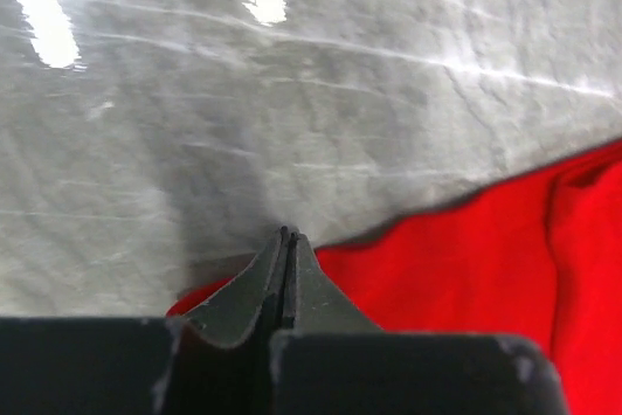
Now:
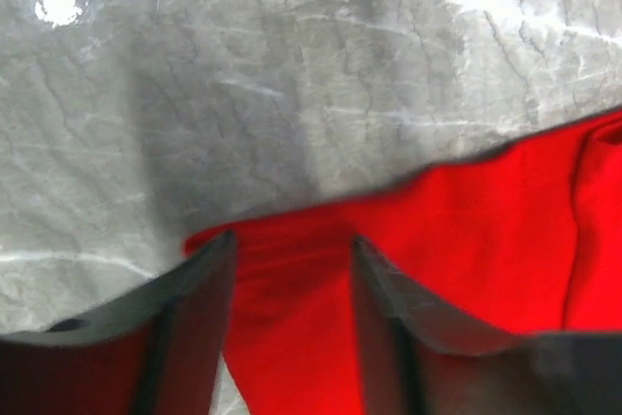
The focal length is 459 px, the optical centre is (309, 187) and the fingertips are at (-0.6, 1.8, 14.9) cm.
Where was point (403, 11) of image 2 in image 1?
[366, 70]
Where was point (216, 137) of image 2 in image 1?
[189, 197]
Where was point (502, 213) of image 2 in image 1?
[476, 258]
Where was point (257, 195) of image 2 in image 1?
[232, 251]
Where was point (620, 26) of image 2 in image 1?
[577, 75]
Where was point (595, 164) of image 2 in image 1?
[566, 206]
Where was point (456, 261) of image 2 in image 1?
[435, 306]
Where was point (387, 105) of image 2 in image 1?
[356, 159]
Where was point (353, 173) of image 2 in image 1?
[327, 225]
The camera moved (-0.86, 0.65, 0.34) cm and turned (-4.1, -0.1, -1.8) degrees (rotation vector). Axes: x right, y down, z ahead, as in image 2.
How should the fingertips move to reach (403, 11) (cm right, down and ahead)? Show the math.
In image 1: (366, 70)
Lens distortion: small
Without the rotation = (366, 70) rotated by (4.1, 0.1, 1.8) degrees = (372, 36)
Shift in x = 372 - 403 = -31 px
Pixels from centre = 372 - 309 = 63 px
Depth = (focal length × move right - pixels from centre × move ahead) / shift = (459 × (-0.86) - 63 × 0.34) / (-31) = (-394.74 - 21.42) / (-31) = -416.16 / (-31) = 13.4 cm
Right of the camera = (x - centre x) × depth / focal length = (403 - 309) × 13.4 / 459 = 2.7 cm
Down from the camera = (y - centre y) × depth / focal length = (11 - 187) × 13.4 / 459 = -5.1 cm
Offset = (right, down, depth) - fingertips = (2.7, -5.1, 13.4) - (-0.6, 1.8, 14.9) = (3.3, -6.9, -1.5) cm
Between the fingers? no
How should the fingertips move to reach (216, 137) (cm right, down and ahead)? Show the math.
In image 1: (189, 197)
Lens distortion: small
Without the rotation = (189, 197) rotated by (4.1, 0.1, 1.8) degrees = (190, 160)
Shift in x = 190 - 216 = -26 px
Pixels from centre = 190 - 309 = -119 px
Depth = (focal length × move right - pixels from centre × move ahead) / shift = (459 × (-0.86) - (-119) × 0.34) / (-26) = (-394.74 - (-40.46)) / (-26) = -354.28 / (-26) = 13.6 cm
Right of the camera = (x - centre x) × depth / focal length = (216 - 309) × 13.6 / 459 = -2.8 cm
Down from the camera = (y - centre y) × depth / focal length = (137 - 187) × 13.6 / 459 = -1.5 cm
Offset = (right, down, depth) - fingertips = (-2.8, -1.5, 13.6) - (-0.6, 1.8, 14.9) = (-2.2, -3.3, -1.3) cm
Between the fingers? no
